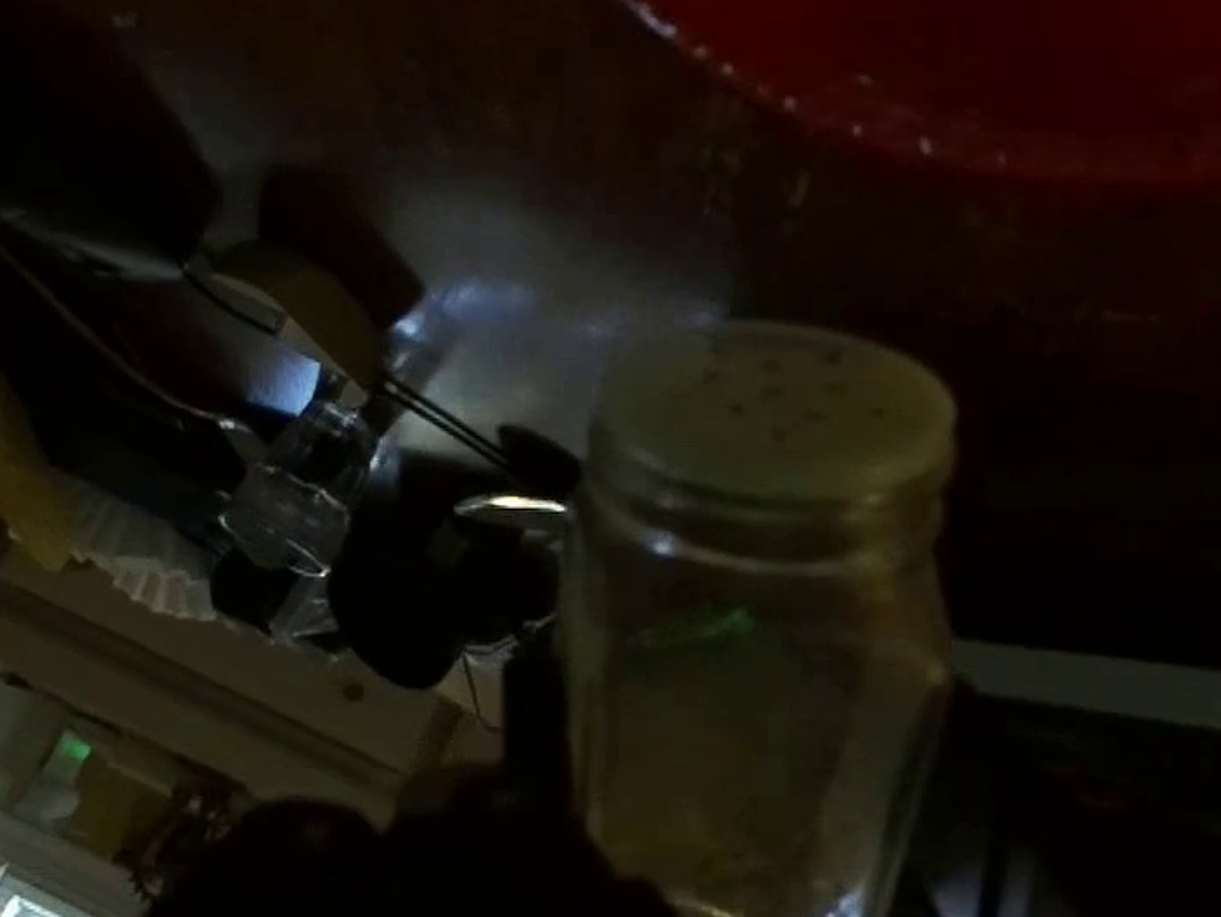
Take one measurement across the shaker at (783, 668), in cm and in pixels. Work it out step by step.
Actual span ≈ 4.5 cm
Edge pixels: (560, 658), (949, 677)
Span in the image = sqrt((949 - 560)^2 + (677 - 658)^2) = 389 px
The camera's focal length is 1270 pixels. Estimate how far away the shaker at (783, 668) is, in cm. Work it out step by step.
Distance = focal length * actual span / span in the image = 1270 * 4.5 / 389 = 14.7 cm
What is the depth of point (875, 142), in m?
0.191
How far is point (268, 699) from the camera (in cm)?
193.4
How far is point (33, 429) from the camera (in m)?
0.640
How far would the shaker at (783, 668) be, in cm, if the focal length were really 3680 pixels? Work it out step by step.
Distance = focal length * actual span / span in the image = 3680 * 4.5 / 389 = 42.6 cm
